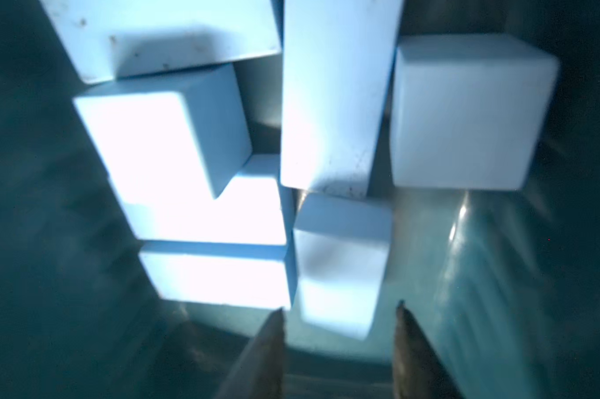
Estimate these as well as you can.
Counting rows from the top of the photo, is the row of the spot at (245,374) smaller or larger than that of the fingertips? larger
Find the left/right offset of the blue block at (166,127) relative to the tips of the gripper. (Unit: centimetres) left: 4 cm
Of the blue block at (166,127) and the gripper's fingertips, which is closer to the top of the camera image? the blue block at (166,127)
